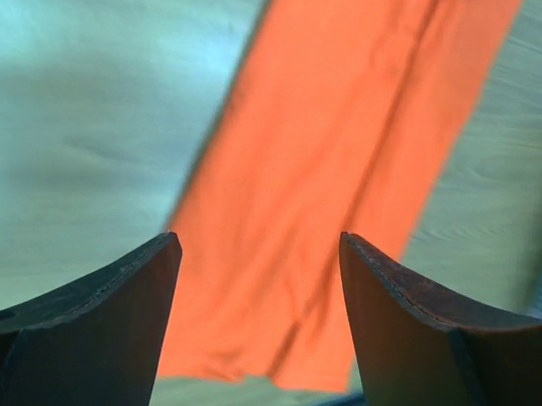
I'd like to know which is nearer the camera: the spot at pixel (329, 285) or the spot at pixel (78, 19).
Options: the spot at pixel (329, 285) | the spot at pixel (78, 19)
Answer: the spot at pixel (78, 19)
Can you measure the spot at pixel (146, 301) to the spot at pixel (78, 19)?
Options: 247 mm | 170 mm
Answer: 170 mm
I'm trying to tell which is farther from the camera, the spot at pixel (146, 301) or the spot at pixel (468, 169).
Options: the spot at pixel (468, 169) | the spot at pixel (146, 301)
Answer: the spot at pixel (468, 169)
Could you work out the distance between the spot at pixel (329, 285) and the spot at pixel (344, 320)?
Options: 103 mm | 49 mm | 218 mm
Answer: 49 mm
